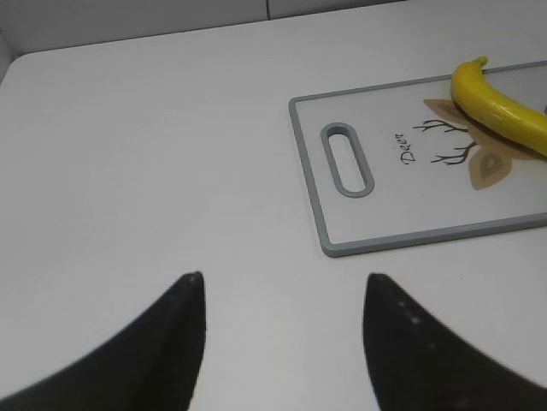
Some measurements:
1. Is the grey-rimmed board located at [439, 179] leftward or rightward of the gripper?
right
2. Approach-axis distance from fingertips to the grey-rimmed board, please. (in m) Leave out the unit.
0.301
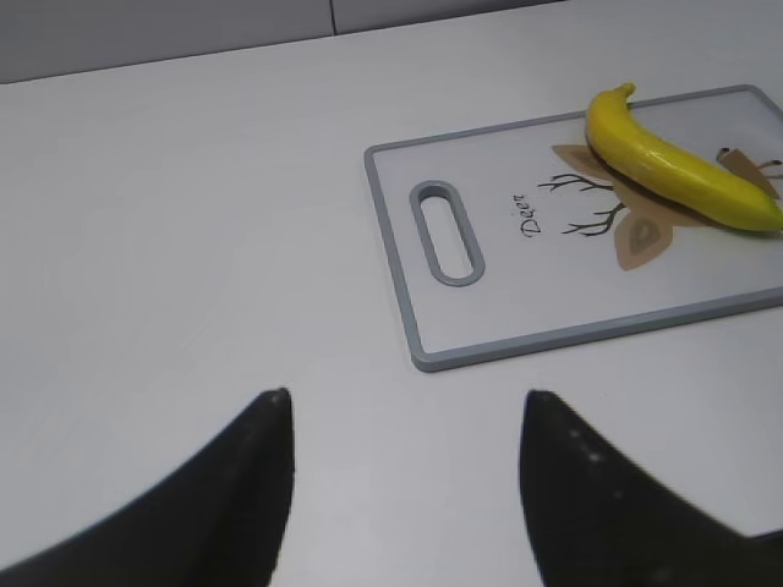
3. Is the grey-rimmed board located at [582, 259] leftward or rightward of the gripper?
right
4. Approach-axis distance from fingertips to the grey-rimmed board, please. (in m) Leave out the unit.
0.306
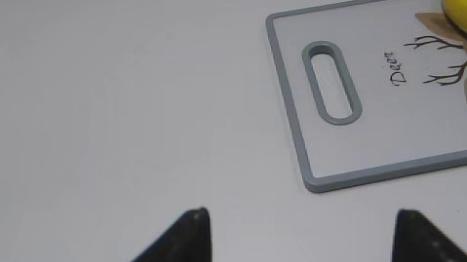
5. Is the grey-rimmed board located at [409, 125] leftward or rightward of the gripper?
right
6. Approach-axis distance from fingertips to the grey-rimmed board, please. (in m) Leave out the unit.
0.288
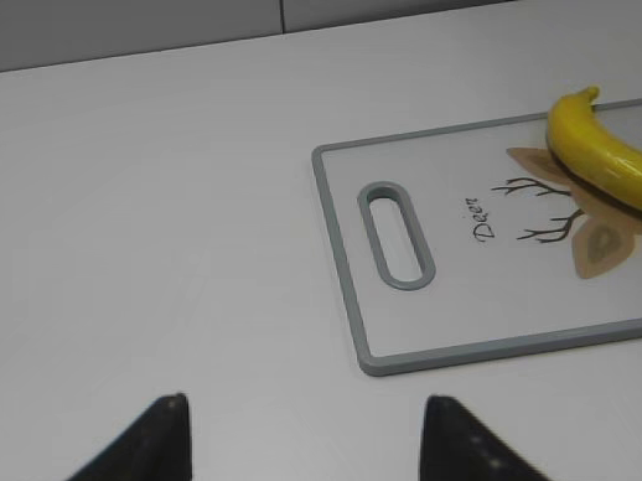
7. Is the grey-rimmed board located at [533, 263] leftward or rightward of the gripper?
right
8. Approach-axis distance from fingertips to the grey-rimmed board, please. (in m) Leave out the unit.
0.301
